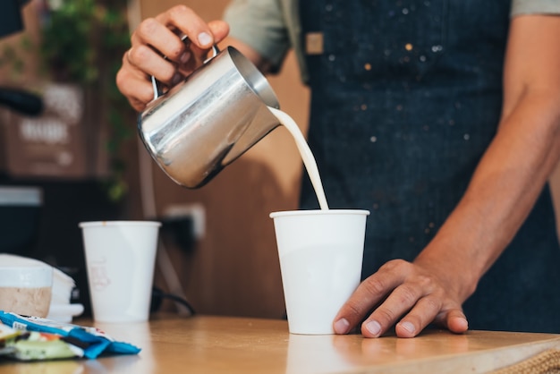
**Estimate the distance between the camera and the white paper cup located at (318, 264). Answer in cm.**
92.0cm

**Estimate the distance between the camera and the stainless steel milk pitcher. Answer in cm.**
104.2cm

**Estimate the distance between the camera and pixel (137, 59). Answer in cm.**
112.9cm

**Estimate the distance between the camera and pixel (382, 209). Answer in cm.**
125.9cm

**Estimate the distance between the camera and pixel (134, 246). Answer in cm.**
111.6cm

**Estimate the distance between the camera and pixel (540, 301). Answer in cm.**
122.0cm

